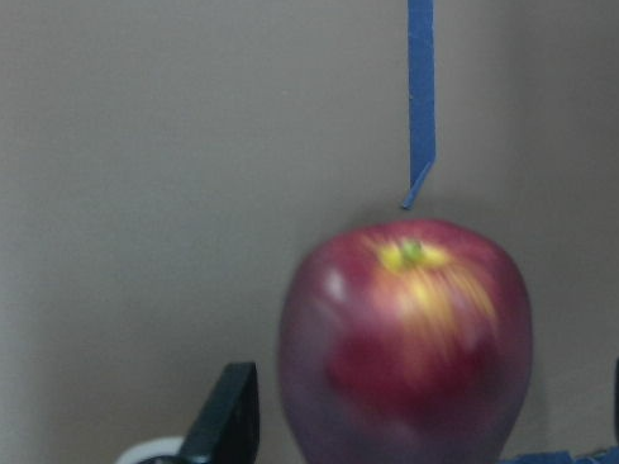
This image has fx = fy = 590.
Compared with the fingertips, the red apple sits off to the side by 0.6 cm to the left.
The red apple lies ahead of the gripper tips, along the gripper axis, by 2.3 cm.
